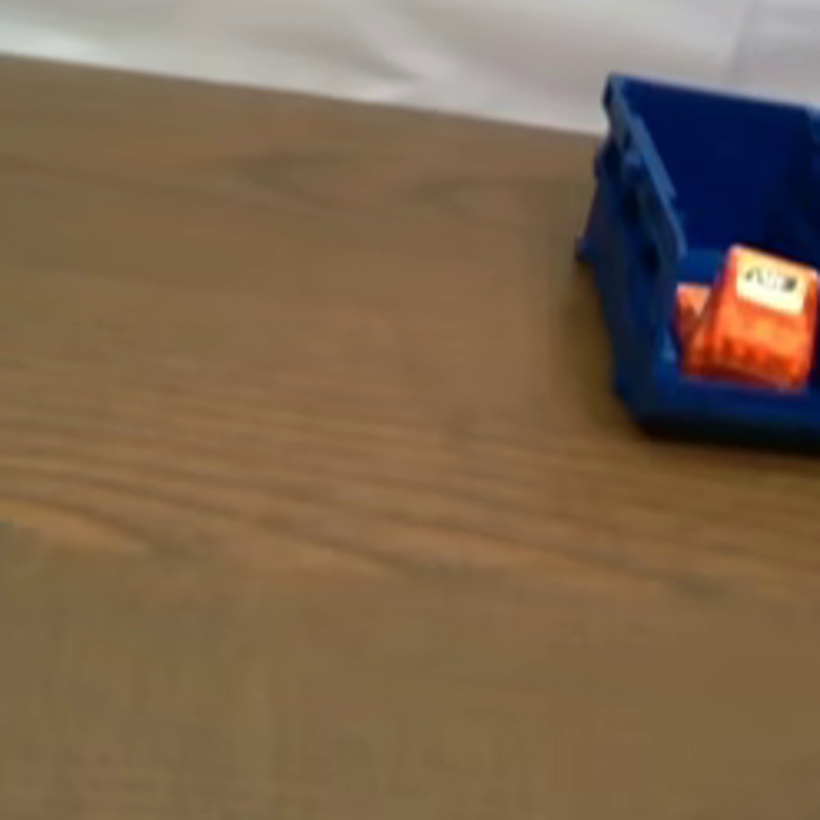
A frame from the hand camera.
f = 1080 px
* **the orange candy at 751,340 width:** 4 cm
